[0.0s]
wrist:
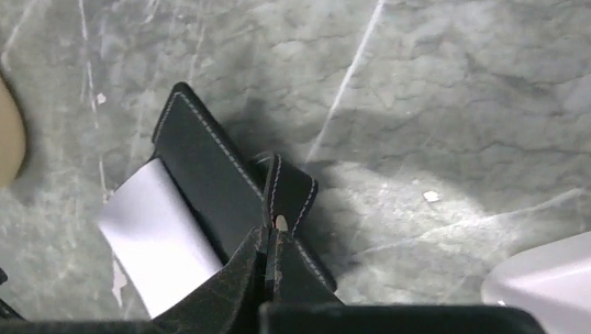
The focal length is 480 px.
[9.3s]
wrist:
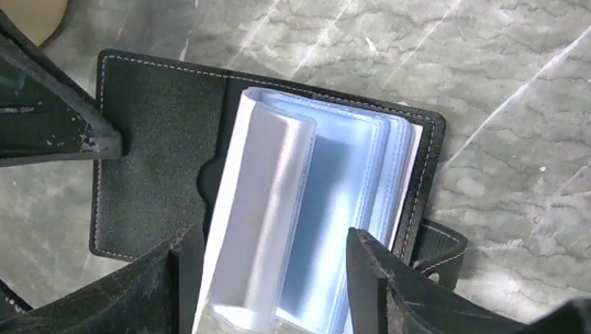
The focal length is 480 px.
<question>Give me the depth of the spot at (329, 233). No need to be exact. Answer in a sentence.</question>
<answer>Seen from the camera, the spot at (329, 233) lies at a depth of 19 cm.</answer>
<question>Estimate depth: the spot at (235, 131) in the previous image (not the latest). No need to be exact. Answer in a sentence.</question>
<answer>The z-distance from the camera to the spot at (235, 131) in the previous image (not the latest) is 22 cm.</answer>
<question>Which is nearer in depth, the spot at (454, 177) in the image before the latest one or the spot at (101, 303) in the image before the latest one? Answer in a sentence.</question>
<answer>Out of the spot at (454, 177) in the image before the latest one and the spot at (101, 303) in the image before the latest one, closest to the camera is the spot at (454, 177) in the image before the latest one.</answer>
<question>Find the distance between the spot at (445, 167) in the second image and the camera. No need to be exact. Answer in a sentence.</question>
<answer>Along the camera's viewing axis, the spot at (445, 167) in the second image is 19 cm out.</answer>
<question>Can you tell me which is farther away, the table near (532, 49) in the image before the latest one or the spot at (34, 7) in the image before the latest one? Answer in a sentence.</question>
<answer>Seen from the camera, of the table near (532, 49) in the image before the latest one and the spot at (34, 7) in the image before the latest one the further one is the spot at (34, 7) in the image before the latest one.</answer>
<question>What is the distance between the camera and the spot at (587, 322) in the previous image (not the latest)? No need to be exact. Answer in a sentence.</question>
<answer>The z-distance from the camera to the spot at (587, 322) in the previous image (not the latest) is 12 cm.</answer>
